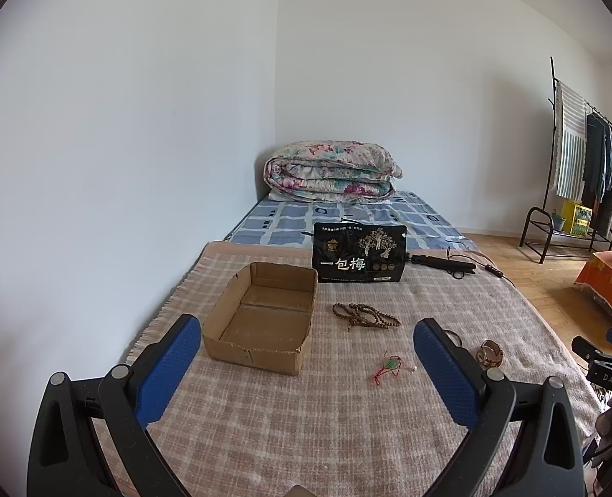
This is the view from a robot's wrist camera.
Q: I want the one farther from the camera, point x=206, y=100 or point x=108, y=174.
a. point x=108, y=174
b. point x=206, y=100
A: b. point x=206, y=100
Q: Which is further off, point x=333, y=330 or point x=228, y=276?
a. point x=228, y=276
b. point x=333, y=330
A: a. point x=228, y=276
Q: Which one is more distant from the lens: point x=337, y=251 or point x=262, y=440?
a. point x=262, y=440
b. point x=337, y=251
A: b. point x=337, y=251
Q: What distance is there between point x=262, y=440 and point x=201, y=224?
a. 639 millimeters
b. 434 millimeters
c. 294 millimeters
d. 941 millimeters
A: a. 639 millimeters
Q: how far away is point x=108, y=174 from point x=333, y=330
a. 749 millimeters
b. 517 millimeters
A: b. 517 millimeters
